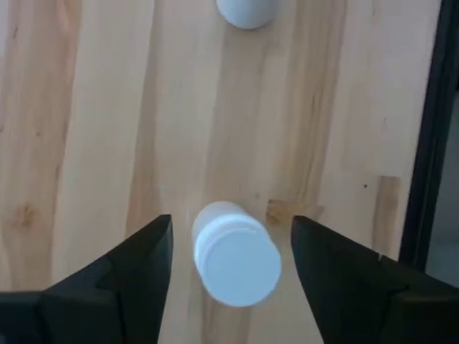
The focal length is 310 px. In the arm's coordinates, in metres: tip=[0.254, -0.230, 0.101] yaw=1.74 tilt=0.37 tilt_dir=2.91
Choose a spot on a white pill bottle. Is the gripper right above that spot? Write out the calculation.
White pill bottle: pixel (237, 258)
Where the gripper would land: (205, 206)
Error right in the image ≈ 0.008 m
Error up in the image ≈ -0.019 m
Image right, in the arm's axes = (cos(yaw), sin(yaw)) = (cos(1.74), sin(1.74)) = (-0.168, 0.986)
Image up, in the arm's axes = (-sin(yaw), cos(yaw)) = (-0.986, -0.168)
Move = error right · image right + error up · image up = 0.008 · (-0.168, 0.986) + (-0.019) · (-0.986, -0.168) = (0.017, 0.011) m
New position = tip + move = (0.254, -0.230) + (0.017, 0.011) = (0.271, -0.219) m
Length of the move = √(0.017² + 0.011²) = 0.02025 m
Lined up (within 0.02 m)? 0.02025 ≥ 0.02, so no
